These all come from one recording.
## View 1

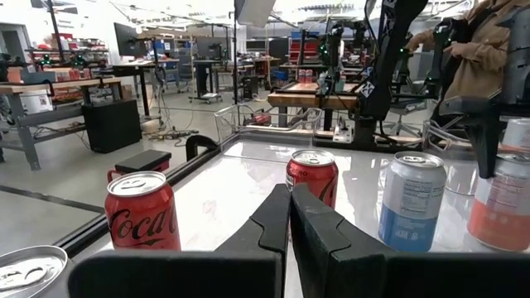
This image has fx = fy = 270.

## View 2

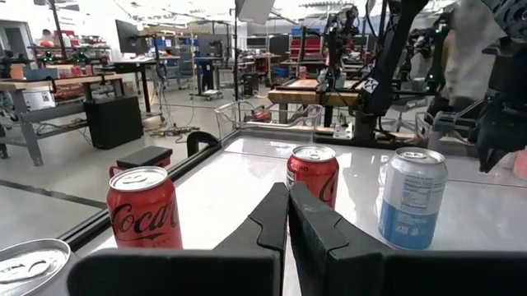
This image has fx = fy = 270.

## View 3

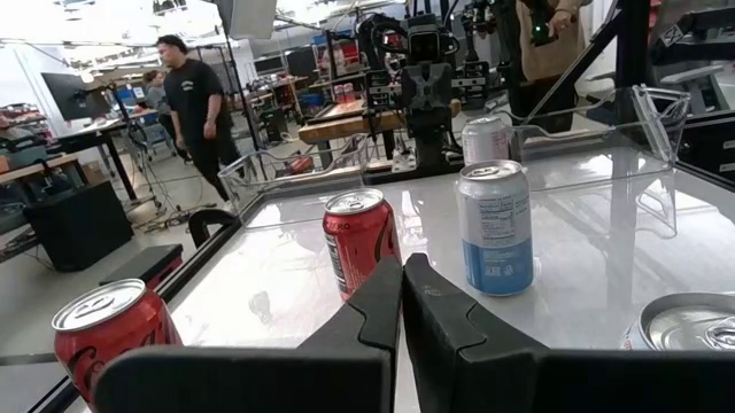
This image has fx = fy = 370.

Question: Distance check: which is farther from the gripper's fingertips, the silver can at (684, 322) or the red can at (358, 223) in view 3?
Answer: red can

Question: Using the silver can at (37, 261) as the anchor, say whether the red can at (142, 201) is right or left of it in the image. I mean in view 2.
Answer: right

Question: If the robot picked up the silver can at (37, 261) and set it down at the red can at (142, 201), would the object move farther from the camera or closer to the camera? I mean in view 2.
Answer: farther

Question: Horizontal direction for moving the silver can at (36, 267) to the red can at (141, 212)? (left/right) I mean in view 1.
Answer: right

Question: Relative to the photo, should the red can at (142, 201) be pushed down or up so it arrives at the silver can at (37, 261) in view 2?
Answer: down

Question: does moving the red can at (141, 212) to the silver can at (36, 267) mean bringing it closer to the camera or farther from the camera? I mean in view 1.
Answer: closer

